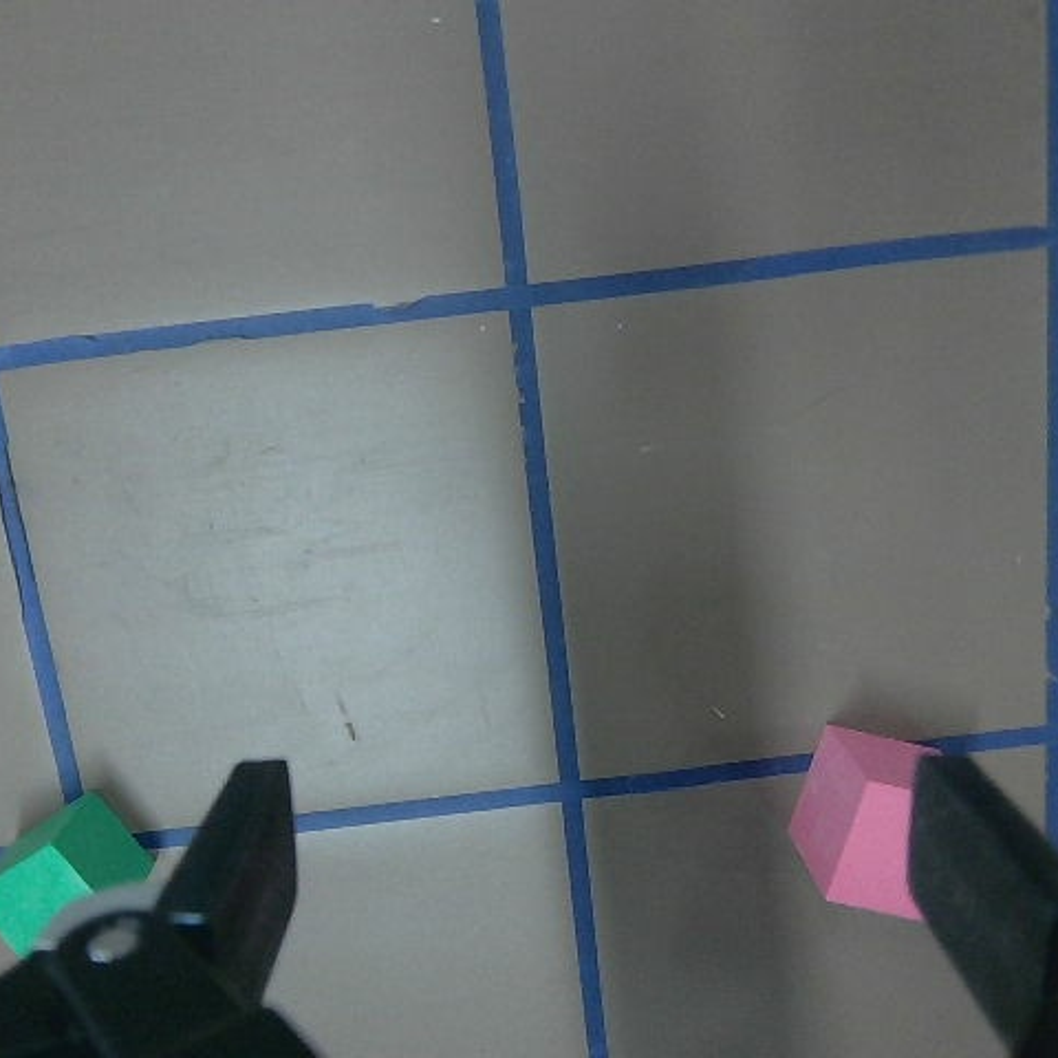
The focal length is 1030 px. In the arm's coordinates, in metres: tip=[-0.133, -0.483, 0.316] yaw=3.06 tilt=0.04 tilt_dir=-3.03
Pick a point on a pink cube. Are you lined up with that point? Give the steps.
Pink cube: pixel (849, 827)
Spot straight below the gripper: (538, 474)
Error right in the picture ≈ 0.132 m
Error up in the picture ≈ -0.150 m
Picture right, in the arm's axes = (cos(yaw), sin(yaw)) = (cos(3.06), sin(3.06)) = (-0.997, 0.082)
Picture up, in the arm's axes = (-sin(yaw), cos(yaw)) = (-0.082, -0.997)
Move = error right × picture right + error up × picture up = 0.132 × (-0.997, 0.082) + (-0.150) × (-0.082, -0.997) = (-0.119, 0.160) m
Goal = tip + move = (-0.133, -0.483) + (-0.119, 0.160) = (-0.252, -0.323) m
Distance to move = √((-0.119)² + 0.160²) = 0.199 m
Lined up (within 0.02 m)? 0.199 ≥ 0.02, so no
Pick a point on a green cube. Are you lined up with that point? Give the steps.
Green cube: pixel (80, 854)
Spot straight below the gripper: (538, 474)
Error right in the picture ≈ -0.209 m
Error up in the picture ≈ -0.163 m
Picture right, in the arm's axes = (cos(yaw), sin(yaw)) = (cos(3.06), sin(3.06)) = (-0.997, 0.082)
Picture up, in the arm's axes = (-sin(yaw), cos(yaw)) = (-0.082, -0.997)
Move = error right × picture right + error up × picture up = -0.209 × (-0.997, 0.082) + (-0.163) × (-0.082, -0.997) = (0.222, 0.145) m
Goal = tip + move = (-0.133, -0.483) + (0.222, 0.145) = (0.089, -0.338) m
Distance to move = √(0.222² + 0.145²) = 0.265 m
Lined up (within 0.02 m)? 0.265 ≥ 0.02, so no
